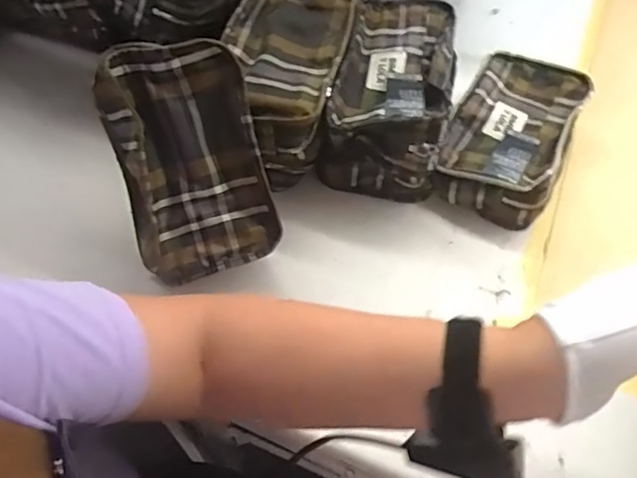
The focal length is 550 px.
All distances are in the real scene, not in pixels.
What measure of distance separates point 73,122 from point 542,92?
53.5cm

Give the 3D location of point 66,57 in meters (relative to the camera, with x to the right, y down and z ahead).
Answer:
(-0.315, -0.226, 0.688)

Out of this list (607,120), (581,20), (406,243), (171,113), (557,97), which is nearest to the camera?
(171,113)

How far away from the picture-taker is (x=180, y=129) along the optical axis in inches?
18.04

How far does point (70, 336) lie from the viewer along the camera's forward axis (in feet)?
0.92

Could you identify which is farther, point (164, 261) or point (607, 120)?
point (607, 120)

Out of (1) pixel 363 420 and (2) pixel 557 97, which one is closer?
(1) pixel 363 420

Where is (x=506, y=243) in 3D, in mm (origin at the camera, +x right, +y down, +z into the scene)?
(188, 5, 557)

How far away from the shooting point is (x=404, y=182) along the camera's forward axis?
0.54 m

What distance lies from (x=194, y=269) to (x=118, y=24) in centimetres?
29.6

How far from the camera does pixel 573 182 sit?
0.62 metres

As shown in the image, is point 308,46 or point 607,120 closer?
point 308,46

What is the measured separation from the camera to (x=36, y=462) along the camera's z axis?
26.3 cm

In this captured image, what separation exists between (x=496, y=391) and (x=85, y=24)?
1.912 feet

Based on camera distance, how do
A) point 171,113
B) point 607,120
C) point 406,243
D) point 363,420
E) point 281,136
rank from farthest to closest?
1. point 607,120
2. point 406,243
3. point 281,136
4. point 171,113
5. point 363,420

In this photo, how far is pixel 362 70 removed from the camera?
0.56 meters

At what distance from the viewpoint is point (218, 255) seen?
48.1 cm

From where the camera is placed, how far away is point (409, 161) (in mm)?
520

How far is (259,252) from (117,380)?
0.21 m

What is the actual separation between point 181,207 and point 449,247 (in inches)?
10.23

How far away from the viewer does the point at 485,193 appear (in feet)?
1.80

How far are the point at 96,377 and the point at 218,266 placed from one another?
0.661ft

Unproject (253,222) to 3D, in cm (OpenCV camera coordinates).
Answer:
(-5.7, -1.5, 48.8)
